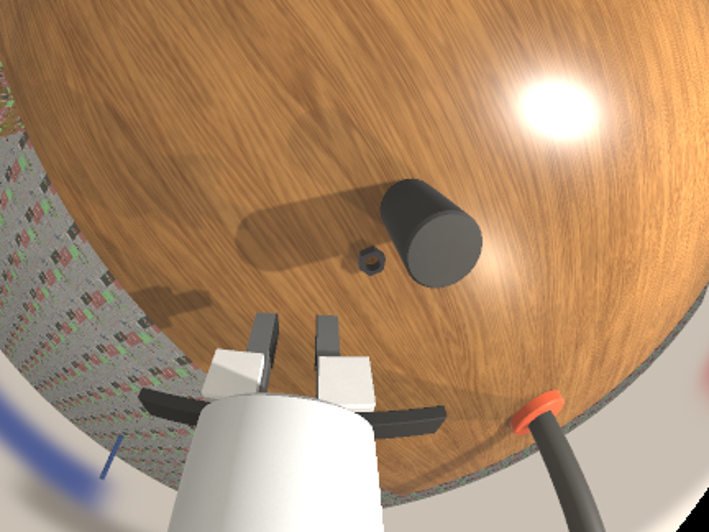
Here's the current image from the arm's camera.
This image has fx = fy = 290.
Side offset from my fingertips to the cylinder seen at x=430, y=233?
That's 0.057 meters to the right.

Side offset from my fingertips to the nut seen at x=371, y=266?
That's 0.045 meters to the right.

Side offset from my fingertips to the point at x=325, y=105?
That's 0.014 meters to the right.

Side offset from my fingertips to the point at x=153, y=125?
That's 0.096 meters to the left.

